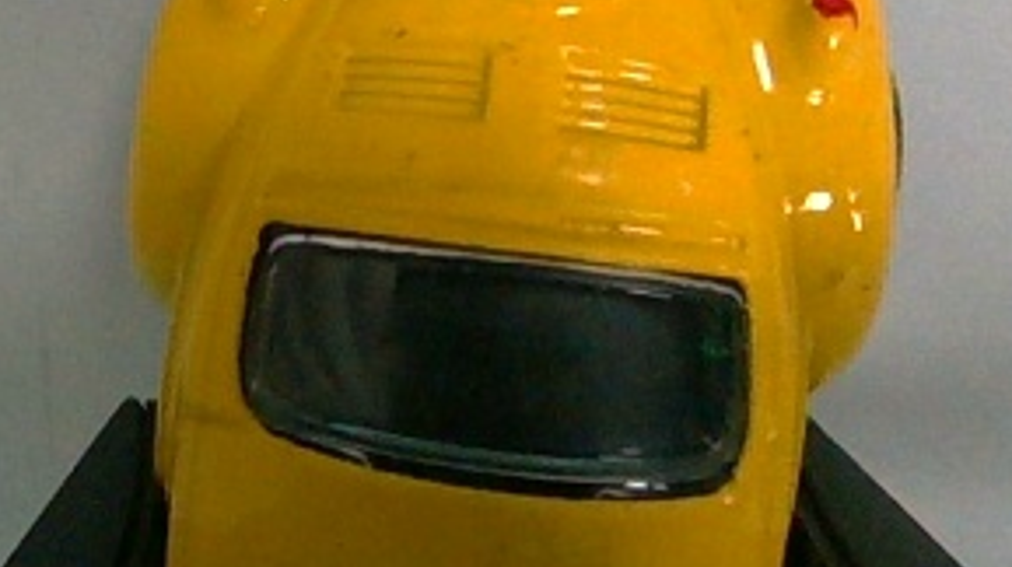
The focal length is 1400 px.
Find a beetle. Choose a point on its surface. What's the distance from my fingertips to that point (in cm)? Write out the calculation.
Where the fingertips would meet: at (422, 409), depth ≈ 10.2 cm
Beetle: at (495, 309), depth ≈ 7.1 cm
Forward = object depth - fingertip depth = 7.1 - 10.2 = -3.1 cm
Right of the fingertips ≈ 0.1 cm
Down from the fingertips ≈ -1.1 cm
Distance = √(forward² + right² + down²) = √((-3.1)² + 0.1² + (-1.1)²) = 3.3 cm
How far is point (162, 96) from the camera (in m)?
0.084
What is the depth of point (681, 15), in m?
0.076
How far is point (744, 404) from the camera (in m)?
0.071
